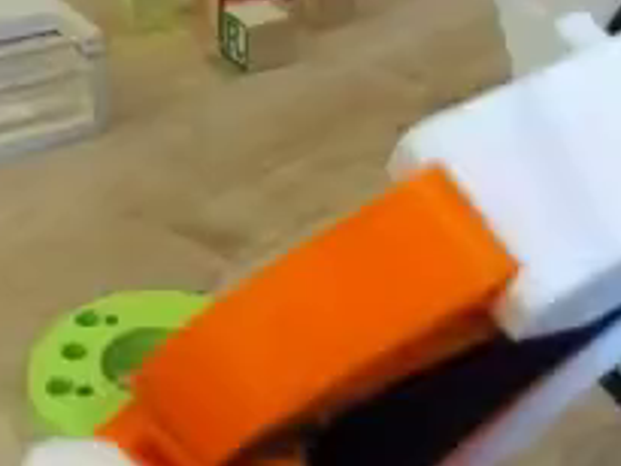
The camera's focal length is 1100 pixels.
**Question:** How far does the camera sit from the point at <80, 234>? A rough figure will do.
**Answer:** about 19 in

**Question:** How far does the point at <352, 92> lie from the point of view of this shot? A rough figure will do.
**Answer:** about 25 in

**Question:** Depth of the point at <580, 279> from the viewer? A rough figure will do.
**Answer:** about 6 in

